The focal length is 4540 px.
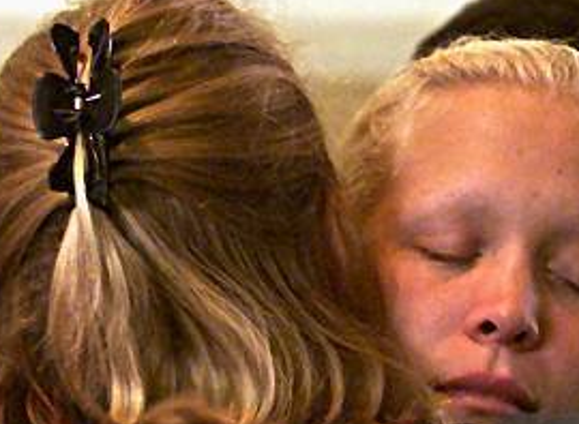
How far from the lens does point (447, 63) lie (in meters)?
2.92

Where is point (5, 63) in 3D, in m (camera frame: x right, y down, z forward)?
(-0.16, -0.09, 2.60)

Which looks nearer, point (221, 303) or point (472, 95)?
point (221, 303)

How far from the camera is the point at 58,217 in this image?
2420 mm

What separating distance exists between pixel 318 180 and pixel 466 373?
9.7 inches

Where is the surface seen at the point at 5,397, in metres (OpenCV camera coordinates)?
(-0.16, 0.10, 2.53)

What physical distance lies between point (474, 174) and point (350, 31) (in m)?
6.03

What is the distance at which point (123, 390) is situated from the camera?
238 cm

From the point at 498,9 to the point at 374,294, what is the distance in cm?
71

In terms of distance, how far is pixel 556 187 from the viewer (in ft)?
9.06

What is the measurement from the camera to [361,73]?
824cm

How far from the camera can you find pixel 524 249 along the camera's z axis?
9.02 feet

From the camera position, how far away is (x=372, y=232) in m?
2.85

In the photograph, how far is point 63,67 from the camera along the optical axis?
2465 mm

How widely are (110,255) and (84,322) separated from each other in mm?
41

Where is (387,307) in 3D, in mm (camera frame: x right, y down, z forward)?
(59, 57, 2727)

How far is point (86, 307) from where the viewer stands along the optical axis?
2373 millimetres

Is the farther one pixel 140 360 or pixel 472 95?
pixel 472 95

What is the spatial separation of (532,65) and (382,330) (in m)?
0.34

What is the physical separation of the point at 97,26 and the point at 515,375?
0.40 meters
